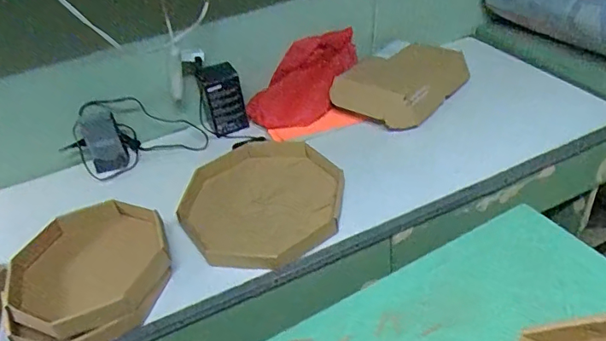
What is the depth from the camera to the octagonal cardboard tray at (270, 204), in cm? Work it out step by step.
Opposite edges: (176, 207), (342, 206)
Real size across the view ~ 31.8 cm
Size in the image = sqrt((342 - 176)**2 + (207 - 206)**2) = 166 px
Focal length ~ 500 px
Depth = focal length * real size / size in the image = 500 * 31.8 / 166 = 95.8 cm
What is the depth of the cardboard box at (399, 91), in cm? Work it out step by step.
Opposite edges: (332, 103), (466, 63)
Real size across the view ~ 33.7 cm
Size in the image = sqrt((466 - 332)**2 + (103 - 63)**2) = 140 px
Depth = focal length * real size / size in the image = 500 * 33.7 / 140 = 120.4 cm
